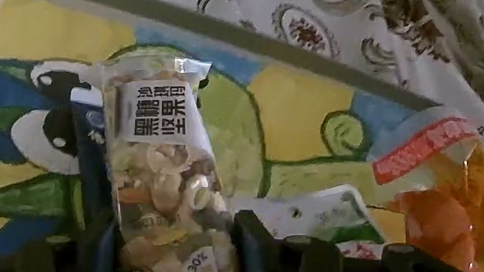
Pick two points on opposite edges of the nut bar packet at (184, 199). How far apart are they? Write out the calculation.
Physical size ≈ 3.3 cm
Edge pixels: (114, 206), (224, 196)
Size in the image = √((224 − 114)² + (206 − 196)²) = 110 px
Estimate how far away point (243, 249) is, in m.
0.123
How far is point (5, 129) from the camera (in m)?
0.226
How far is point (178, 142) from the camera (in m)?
0.147
